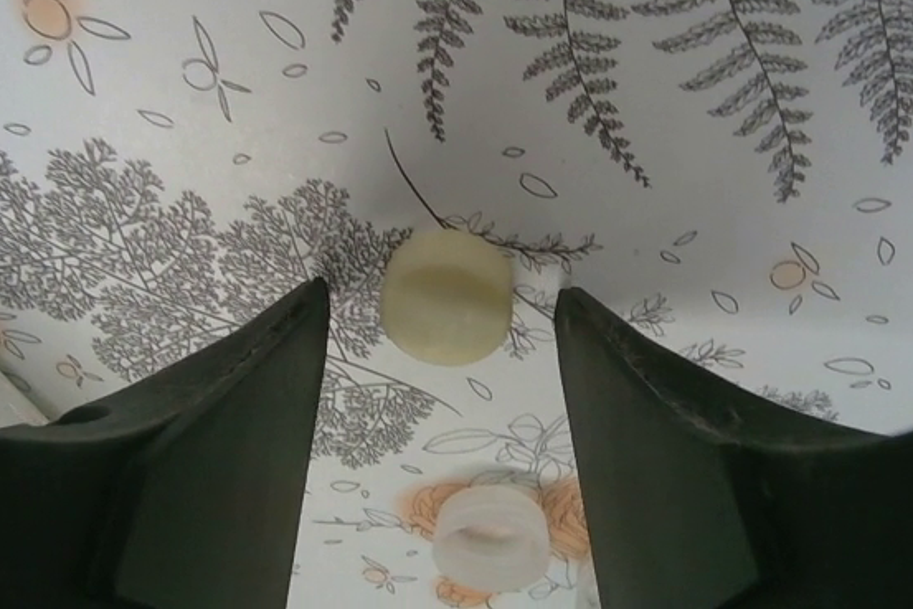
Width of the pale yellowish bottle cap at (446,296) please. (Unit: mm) 29 mm
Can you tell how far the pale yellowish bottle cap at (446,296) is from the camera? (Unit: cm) 13.8 cm
